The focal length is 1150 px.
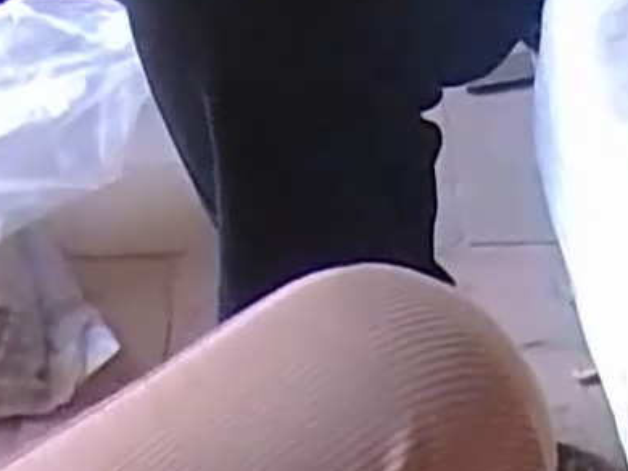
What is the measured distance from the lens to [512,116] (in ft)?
3.57

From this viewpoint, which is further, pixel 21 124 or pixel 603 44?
pixel 21 124

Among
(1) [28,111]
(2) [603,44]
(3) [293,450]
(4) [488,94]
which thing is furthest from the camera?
(4) [488,94]

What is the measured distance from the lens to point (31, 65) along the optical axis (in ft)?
2.86

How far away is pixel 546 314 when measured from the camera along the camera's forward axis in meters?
0.94

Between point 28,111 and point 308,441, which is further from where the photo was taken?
point 28,111

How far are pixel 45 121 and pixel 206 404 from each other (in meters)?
0.63

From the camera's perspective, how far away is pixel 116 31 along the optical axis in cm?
91.0

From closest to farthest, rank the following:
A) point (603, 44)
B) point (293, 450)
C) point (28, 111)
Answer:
point (293, 450) → point (603, 44) → point (28, 111)

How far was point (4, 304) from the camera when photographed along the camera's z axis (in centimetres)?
91.3

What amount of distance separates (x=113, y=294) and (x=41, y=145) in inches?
6.32

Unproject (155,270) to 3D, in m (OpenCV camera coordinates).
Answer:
(-0.142, 0.031, 1.034)

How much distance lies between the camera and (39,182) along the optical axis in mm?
943

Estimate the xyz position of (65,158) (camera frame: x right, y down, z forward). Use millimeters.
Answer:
(-205, -64, 947)

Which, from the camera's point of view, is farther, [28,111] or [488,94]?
[488,94]

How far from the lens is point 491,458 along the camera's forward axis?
33.7 cm

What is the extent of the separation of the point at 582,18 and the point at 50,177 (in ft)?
1.74

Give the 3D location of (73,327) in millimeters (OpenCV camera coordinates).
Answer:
(-200, 76, 965)

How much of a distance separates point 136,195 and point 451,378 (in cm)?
70.5

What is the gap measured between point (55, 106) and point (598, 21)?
0.52m

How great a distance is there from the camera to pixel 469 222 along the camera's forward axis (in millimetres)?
1074

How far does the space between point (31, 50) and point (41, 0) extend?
0.06 meters

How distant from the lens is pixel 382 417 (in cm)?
34.5
